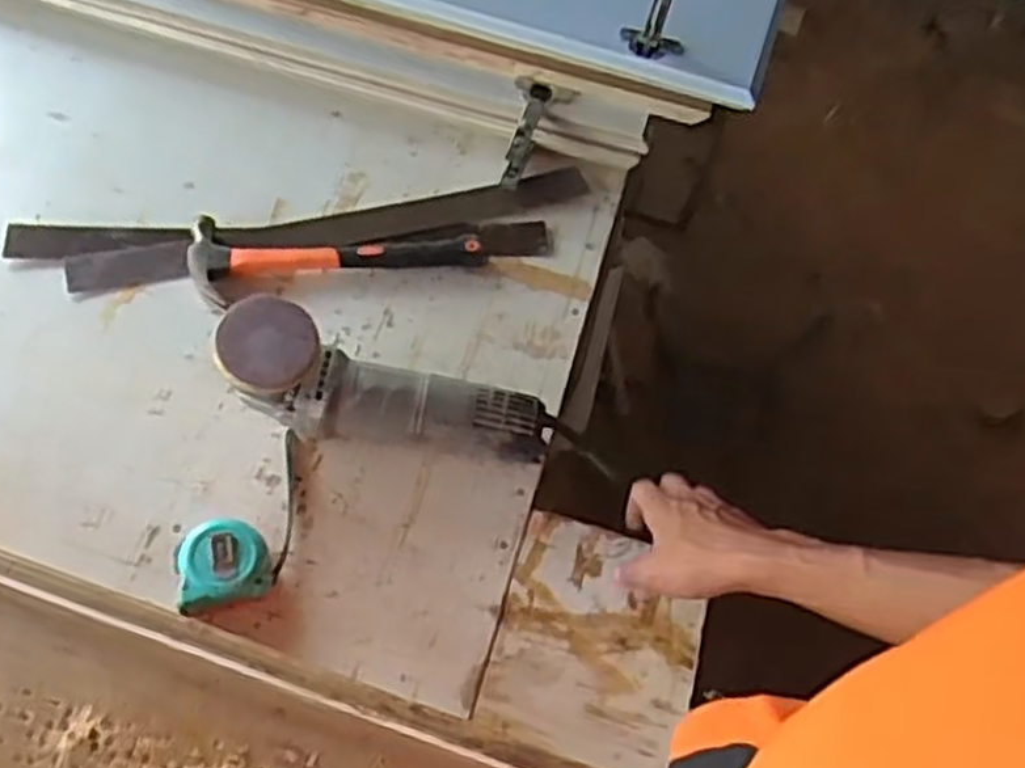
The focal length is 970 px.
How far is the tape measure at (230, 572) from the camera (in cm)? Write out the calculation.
Endpoints: (174, 566), (273, 566)
Physical size: about 7.2 cm
Size in the image = 273 - 174 = 99 px
Depth = focal length * physical size / size in the image = 970 * 7.2 / 99 = 70.5 cm
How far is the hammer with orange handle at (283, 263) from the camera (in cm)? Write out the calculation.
Endpoints: (184, 256), (490, 258)
Physical size: about 28.0 cm
Size in the image = sqrt((490 - 184)^2 + (258 - 256)^2) = 306 px
Depth = focal length * physical size / size in the image = 970 * 28.0 / 306 = 88.8 cm
